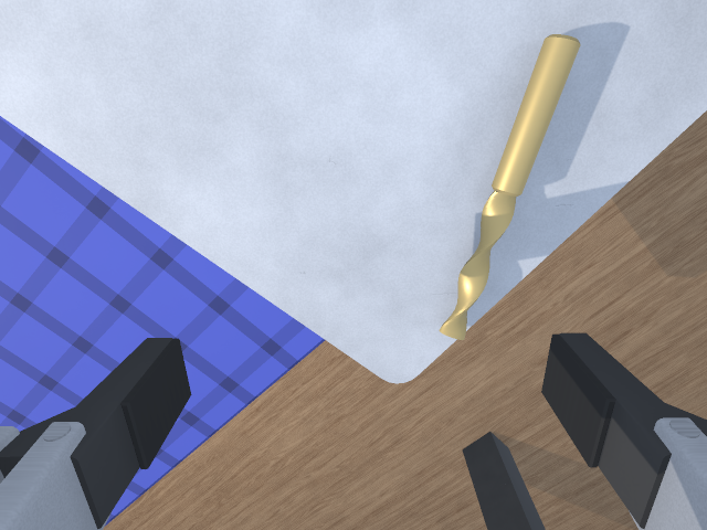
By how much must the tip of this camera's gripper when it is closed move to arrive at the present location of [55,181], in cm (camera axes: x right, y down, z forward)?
(-11.9, -6.2, 3.5)

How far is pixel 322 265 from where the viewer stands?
0.168 meters

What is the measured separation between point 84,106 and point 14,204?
0.170 feet

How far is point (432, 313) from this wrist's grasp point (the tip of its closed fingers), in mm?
67

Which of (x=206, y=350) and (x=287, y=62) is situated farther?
(x=206, y=350)

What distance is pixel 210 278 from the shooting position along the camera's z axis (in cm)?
17.1

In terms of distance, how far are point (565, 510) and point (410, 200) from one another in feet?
6.126

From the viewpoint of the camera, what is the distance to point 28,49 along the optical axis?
13.7cm

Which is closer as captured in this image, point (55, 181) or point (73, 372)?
point (55, 181)

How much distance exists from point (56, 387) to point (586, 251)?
4.054 feet

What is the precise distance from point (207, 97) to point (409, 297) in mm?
111

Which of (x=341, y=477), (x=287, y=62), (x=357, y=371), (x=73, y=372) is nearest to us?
(x=287, y=62)

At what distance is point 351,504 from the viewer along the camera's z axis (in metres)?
1.517

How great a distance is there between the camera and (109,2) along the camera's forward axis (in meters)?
0.132

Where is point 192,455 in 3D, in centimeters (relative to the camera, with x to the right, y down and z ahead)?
(-57.2, 67.9, 141.8)

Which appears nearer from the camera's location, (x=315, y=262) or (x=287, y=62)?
(x=287, y=62)

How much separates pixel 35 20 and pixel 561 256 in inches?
48.10

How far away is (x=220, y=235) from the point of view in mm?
163

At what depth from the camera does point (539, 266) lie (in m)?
1.145

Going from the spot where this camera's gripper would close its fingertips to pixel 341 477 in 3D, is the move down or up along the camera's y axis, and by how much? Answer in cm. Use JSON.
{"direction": "down", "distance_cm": 75.2}

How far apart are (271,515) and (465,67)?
1777 millimetres

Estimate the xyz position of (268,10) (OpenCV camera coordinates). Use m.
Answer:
(-0.028, -0.085, 0.133)

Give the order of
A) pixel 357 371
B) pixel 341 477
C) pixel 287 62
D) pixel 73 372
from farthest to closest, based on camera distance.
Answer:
pixel 341 477, pixel 357 371, pixel 73 372, pixel 287 62

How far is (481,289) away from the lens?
0.162 m

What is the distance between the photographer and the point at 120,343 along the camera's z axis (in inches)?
7.21

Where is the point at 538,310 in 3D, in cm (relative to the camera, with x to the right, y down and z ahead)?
(55.8, 13.8, 120.0)

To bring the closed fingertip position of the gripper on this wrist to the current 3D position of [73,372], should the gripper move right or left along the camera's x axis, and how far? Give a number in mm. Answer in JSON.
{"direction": "left", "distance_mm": 136}
